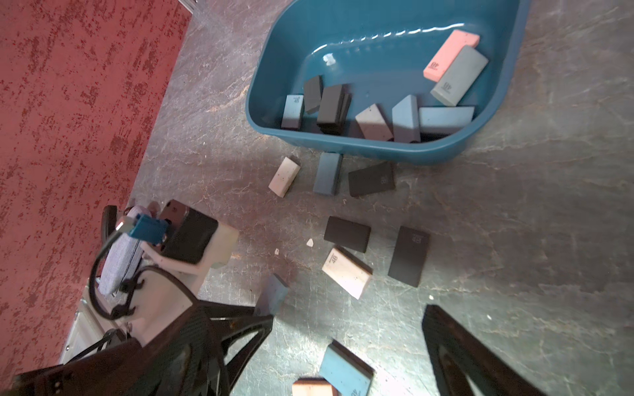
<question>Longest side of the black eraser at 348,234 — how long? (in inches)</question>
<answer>1.8 inches</answer>
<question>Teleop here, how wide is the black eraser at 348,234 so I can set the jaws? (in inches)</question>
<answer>1.0 inches</answer>
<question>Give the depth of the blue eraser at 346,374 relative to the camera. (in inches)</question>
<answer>7.7 inches</answer>
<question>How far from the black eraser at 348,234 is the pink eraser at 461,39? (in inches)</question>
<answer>8.0 inches</answer>
